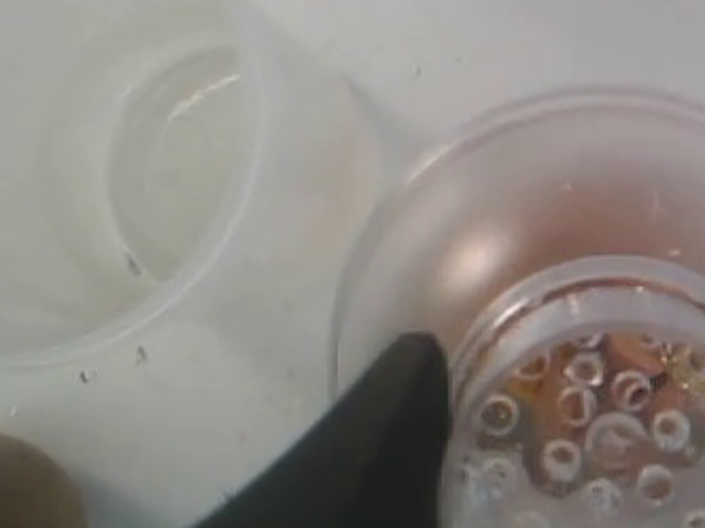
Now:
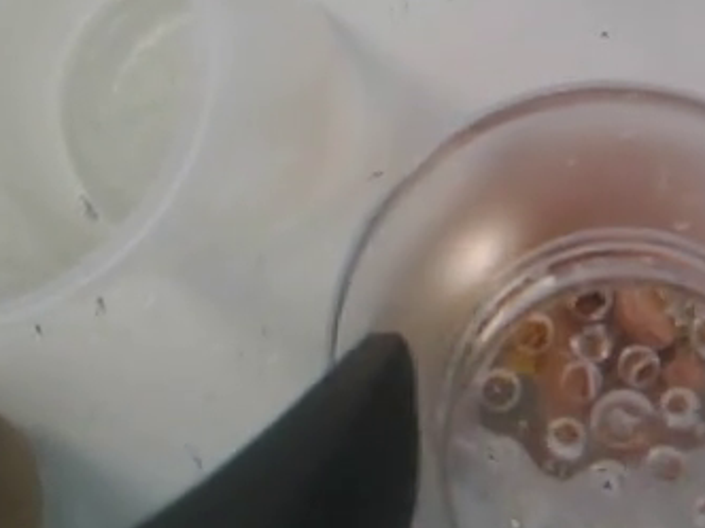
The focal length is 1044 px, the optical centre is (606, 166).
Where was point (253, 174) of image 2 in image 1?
[281, 229]
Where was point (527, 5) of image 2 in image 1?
[529, 70]
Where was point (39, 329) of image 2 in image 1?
[84, 376]
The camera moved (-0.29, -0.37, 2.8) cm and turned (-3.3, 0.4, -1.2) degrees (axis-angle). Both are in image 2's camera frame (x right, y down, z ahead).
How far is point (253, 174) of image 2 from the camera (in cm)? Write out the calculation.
Same point in image 1: (281, 229)
Lens distortion: small
With the camera's turn undone = (281, 229) rotated by (3.3, -0.4, 1.2) degrees = (273, 162)
Shift in x = 273 - 253 = 20 px
Pixels from centre = 273 - 606 = -333 px
Depth = (focal length * move right - pixels from centre * move ahead) / shift = (1044 * (-0.29) - (-333) * 2.8) / 20 = (-302.76 - (-932.4)) / 20 = 629.64 / 20 = 31.5 cm
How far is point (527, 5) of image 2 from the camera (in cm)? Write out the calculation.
Same point in image 1: (529, 70)
Lens distortion: small
With the camera's turn undone = (529, 70) rotated by (3.3, -0.4, 1.2) degrees = (524, 7)
Shift in x = 524 - 527 = -3 px, too small to triangulate
Estimated depth ≈ 31.1 cm
